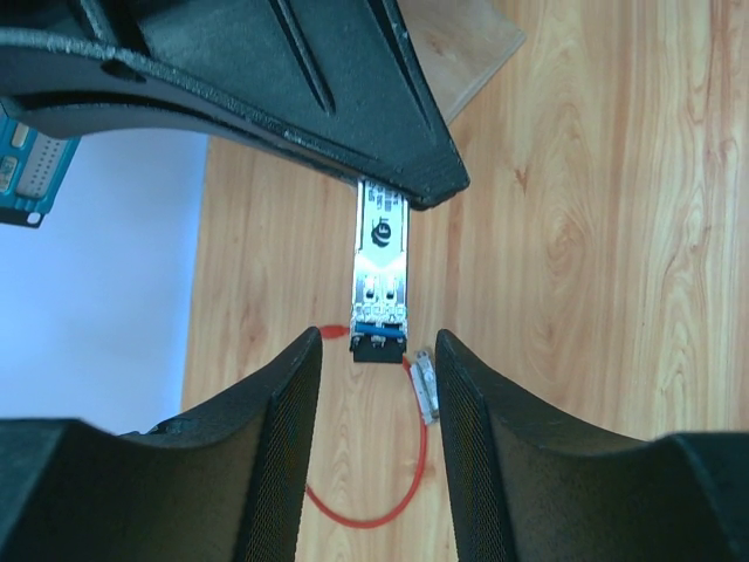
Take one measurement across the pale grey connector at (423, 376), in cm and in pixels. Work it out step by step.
Physical size ≈ 6.5 cm
Edges: (417, 353), (436, 421)
Apparent size = sqrt((436 - 417)^2 + (421 - 353)^2) = 71 px
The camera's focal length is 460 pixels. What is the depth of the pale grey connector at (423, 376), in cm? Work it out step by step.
Depth = focal length * physical size / apparent size = 460 * 6.5 / 71 = 42.1 cm
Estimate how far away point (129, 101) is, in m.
0.118
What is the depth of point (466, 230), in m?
0.427
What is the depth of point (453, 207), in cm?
43.7
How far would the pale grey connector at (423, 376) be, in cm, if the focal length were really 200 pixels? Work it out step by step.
Depth = focal length * physical size / apparent size = 200 * 6.5 / 71 = 18.3 cm
